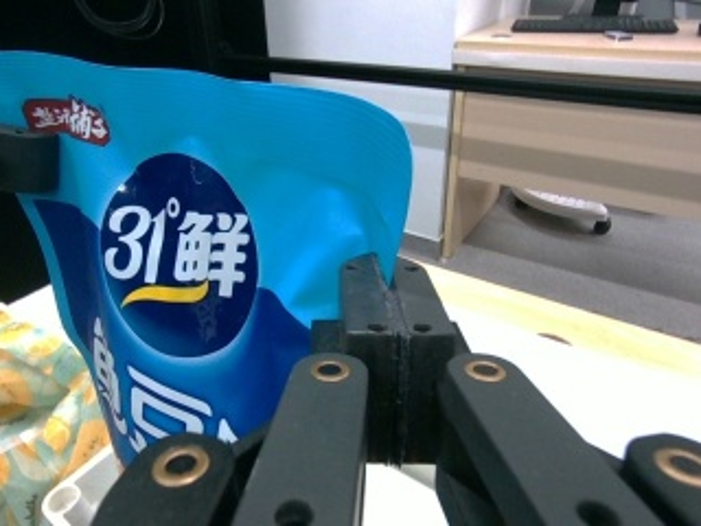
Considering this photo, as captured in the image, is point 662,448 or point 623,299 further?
point 623,299

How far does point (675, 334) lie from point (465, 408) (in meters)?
1.606

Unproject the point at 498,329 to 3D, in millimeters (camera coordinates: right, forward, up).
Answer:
(150, 487, -68)

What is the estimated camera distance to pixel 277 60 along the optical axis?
1352 millimetres

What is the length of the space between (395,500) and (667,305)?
1.482 m

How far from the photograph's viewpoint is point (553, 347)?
46.3 cm

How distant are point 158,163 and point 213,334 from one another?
0.062 meters

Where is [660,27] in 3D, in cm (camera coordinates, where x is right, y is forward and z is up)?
(84.7, 131.6, 64.4)

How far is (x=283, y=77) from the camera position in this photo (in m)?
1.702

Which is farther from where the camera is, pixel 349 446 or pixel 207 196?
pixel 207 196

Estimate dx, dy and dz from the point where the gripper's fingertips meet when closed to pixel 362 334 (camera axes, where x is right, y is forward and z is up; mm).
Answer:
(-4, -35, -5)

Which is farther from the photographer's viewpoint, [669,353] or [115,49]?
[115,49]

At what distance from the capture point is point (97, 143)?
0.543 feet

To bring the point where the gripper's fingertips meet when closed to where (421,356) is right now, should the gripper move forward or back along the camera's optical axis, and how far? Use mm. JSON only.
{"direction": "back", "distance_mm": 35}

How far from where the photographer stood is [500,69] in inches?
51.93

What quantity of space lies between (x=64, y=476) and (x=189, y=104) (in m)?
0.248

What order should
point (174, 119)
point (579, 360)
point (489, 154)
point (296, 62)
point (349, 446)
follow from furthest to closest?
point (489, 154) > point (296, 62) > point (579, 360) > point (174, 119) > point (349, 446)

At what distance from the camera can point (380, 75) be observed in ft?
3.892

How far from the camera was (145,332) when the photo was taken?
176mm

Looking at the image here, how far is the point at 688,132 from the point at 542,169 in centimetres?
35.9

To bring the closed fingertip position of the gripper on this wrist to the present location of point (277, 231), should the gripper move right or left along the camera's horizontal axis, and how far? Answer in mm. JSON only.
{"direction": "left", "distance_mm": 28}

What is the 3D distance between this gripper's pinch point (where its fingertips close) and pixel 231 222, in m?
0.065

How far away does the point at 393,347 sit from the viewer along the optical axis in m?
0.078

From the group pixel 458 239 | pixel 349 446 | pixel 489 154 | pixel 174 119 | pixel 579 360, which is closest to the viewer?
pixel 349 446

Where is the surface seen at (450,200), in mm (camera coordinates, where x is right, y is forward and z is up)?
(334, 1612, 210)

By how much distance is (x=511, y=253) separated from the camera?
1.760 meters

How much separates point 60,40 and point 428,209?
120.0 centimetres
